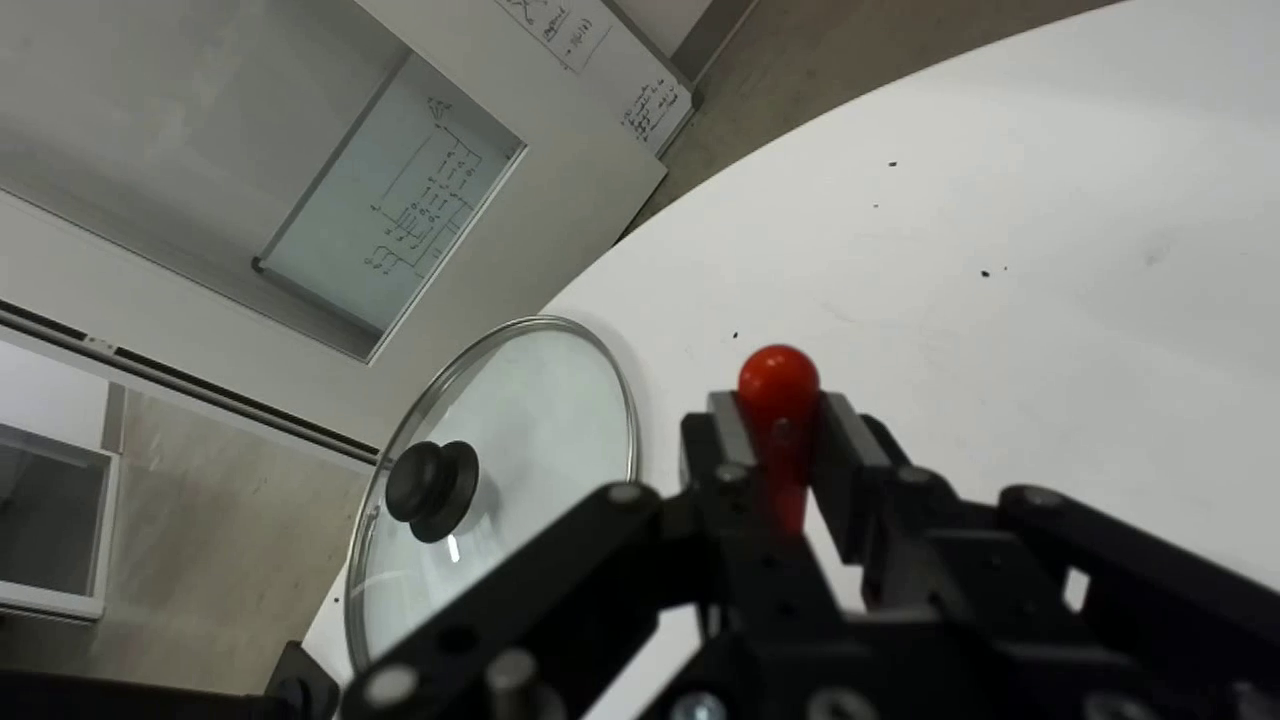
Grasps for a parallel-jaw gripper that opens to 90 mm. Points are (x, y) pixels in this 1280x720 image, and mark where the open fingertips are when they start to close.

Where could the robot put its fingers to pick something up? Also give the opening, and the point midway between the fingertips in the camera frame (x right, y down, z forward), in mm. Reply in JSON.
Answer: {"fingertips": [[411, 543], [498, 442]], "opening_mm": 80, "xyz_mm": [-105, 76, 416]}

